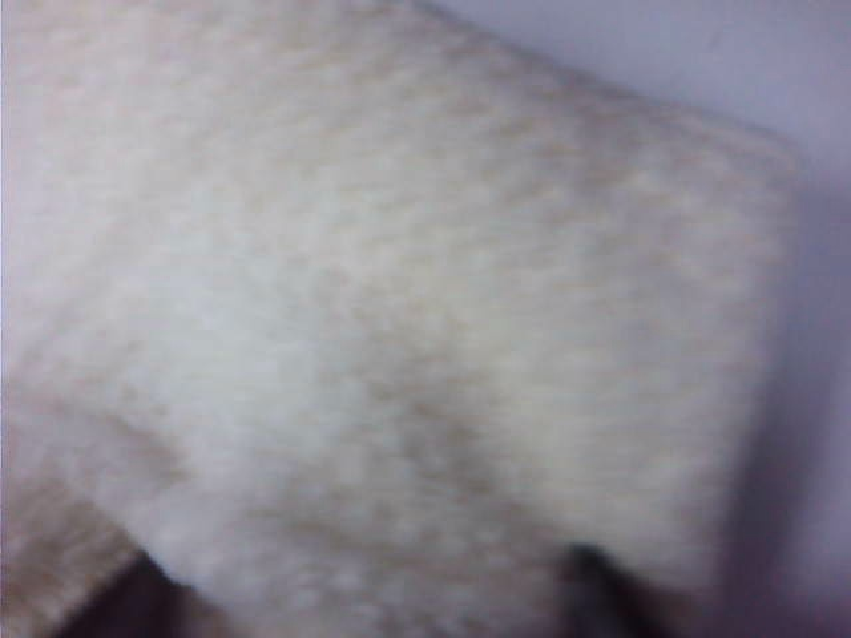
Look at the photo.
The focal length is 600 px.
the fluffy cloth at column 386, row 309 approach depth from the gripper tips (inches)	2.3
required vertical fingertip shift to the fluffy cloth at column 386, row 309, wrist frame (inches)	0.4 up
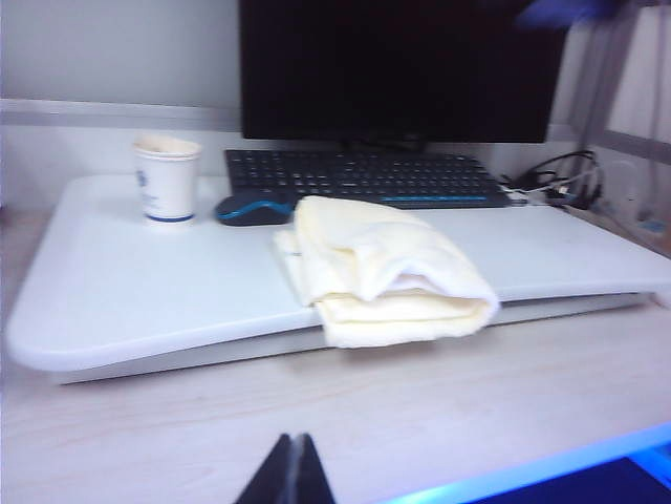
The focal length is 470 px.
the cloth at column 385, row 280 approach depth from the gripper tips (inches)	10.9
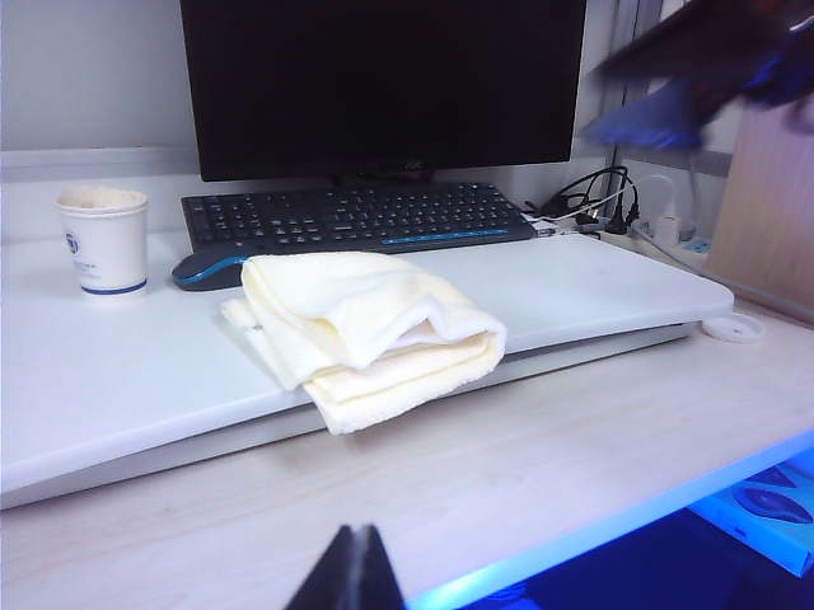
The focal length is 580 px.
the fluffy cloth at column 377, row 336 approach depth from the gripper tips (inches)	11.1
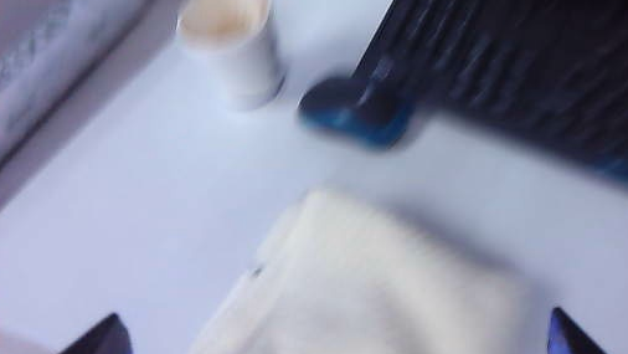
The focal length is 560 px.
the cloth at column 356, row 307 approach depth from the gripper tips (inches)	6.1
